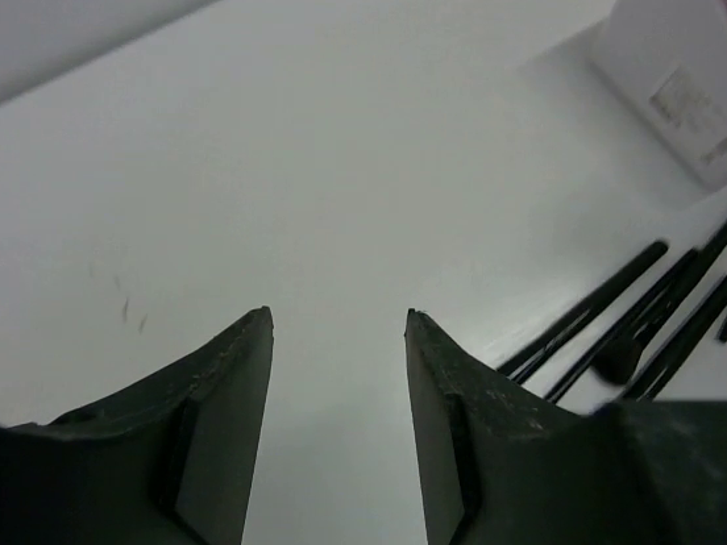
**Out of the surface at (638, 145) and the surface at (519, 432), which one is the farther away?**
The surface at (638, 145) is the more distant one.

**hey which is further back, the brushes at (630, 319) or the surface at (395, 55)**
I'd go with the surface at (395, 55).

**Depth of the surface at (136, 436) from the viewer?**
It's 6.2 cm away.

**does the camera sit more than 20 cm from the surface at (336, 74)**
Yes

**What is the distance between the camera and the surface at (95, 61)?**
41.7 cm, roughly.

**depth from camera for the surface at (19, 412)**
Roughly 34.4 cm from the viewpoint.

